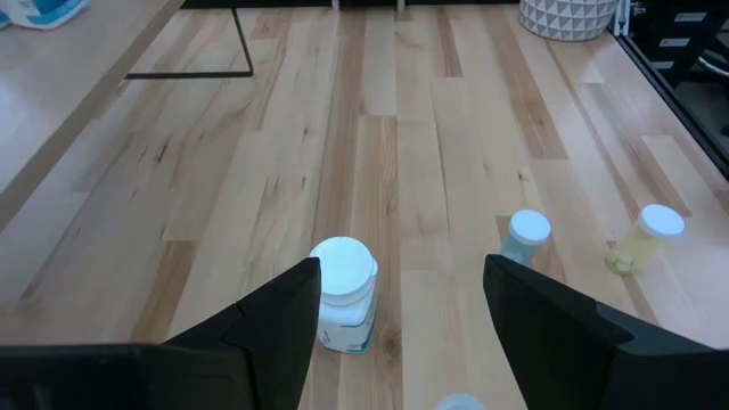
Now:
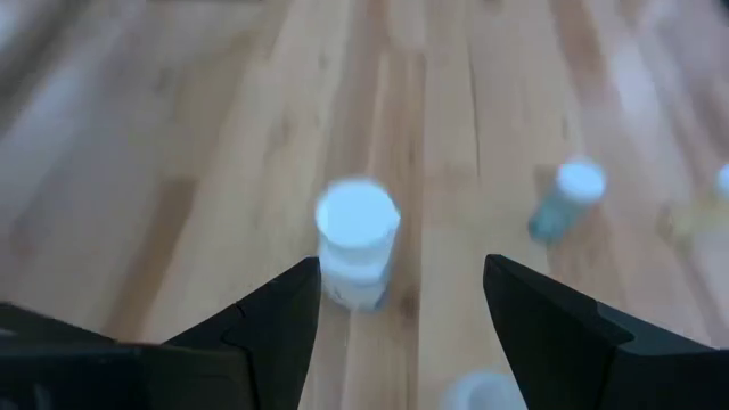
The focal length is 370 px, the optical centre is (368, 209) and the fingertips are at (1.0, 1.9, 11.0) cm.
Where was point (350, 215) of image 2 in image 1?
[336, 265]
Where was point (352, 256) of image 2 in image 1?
[339, 302]
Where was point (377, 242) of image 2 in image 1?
[359, 288]
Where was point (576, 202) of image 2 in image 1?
[528, 244]
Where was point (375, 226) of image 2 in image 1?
[357, 274]
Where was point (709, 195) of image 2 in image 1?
[638, 229]
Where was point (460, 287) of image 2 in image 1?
[437, 324]
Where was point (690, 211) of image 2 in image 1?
[629, 245]
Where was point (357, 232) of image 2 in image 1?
[342, 280]
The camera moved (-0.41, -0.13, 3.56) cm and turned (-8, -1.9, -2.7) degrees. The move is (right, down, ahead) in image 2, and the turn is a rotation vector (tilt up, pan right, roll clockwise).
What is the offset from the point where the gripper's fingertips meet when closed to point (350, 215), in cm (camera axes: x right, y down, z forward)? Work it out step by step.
Same point in image 1: (336, 265)
Lens distortion: small
With the camera's turn undone = (336, 265) rotated by (8, 1.9, 2.7) degrees = (347, 212)
Parallax in x = 347 - 350 = -3 px, too small to triangulate
Depth by eye ≈ 17.9 cm
Right of the camera = (x - centre x) × depth / focal length = (350 - 368) × 17.9 / 370 = -0.9 cm
Down from the camera = (y - centre y) × depth / focal length = (215 - 209) × 17.9 / 370 = 0.3 cm
Offset = (right, down, depth) - fingertips = (-0.9, 0.3, 17.9) - (1.0, 1.9, 11.0) = (-1.9, -1.6, 6.9) cm
Would closing now pinch that exact spot? no
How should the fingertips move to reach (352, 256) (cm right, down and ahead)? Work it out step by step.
Same point in image 1: (339, 302)
Lens distortion: small, but there's too little parallax to triangulate reliably
Depth by eye ≈ 17.8 cm
Right of the camera = (x - centre x) × depth / focal length = (352 - 368) × 17.8 / 370 = -0.8 cm
Down from the camera = (y - centre y) × depth / focal length = (256 - 209) × 17.8 / 370 = 2.3 cm
Offset = (right, down, depth) - fingertips = (-0.8, 2.3, 17.8) - (1.0, 1.9, 11.0) = (-1.8, 0.4, 6.8) cm
Would closing now pinch that exact spot? no
